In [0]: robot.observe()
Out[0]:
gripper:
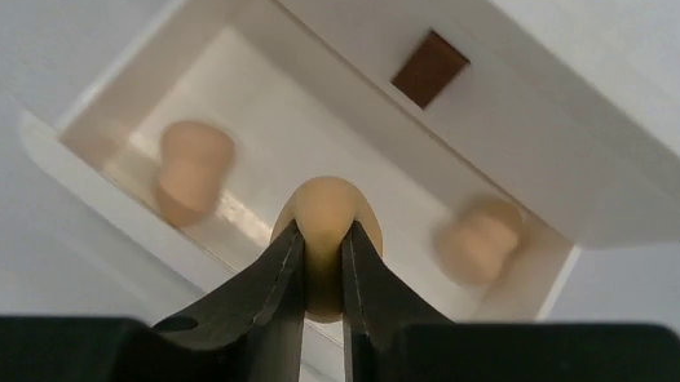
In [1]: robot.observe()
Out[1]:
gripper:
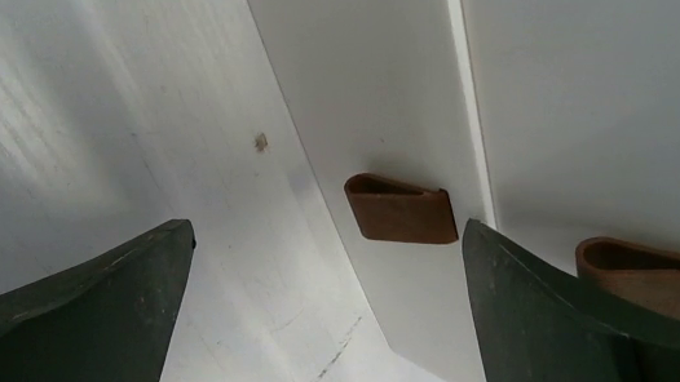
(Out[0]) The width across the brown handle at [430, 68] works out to 2.0 cm.
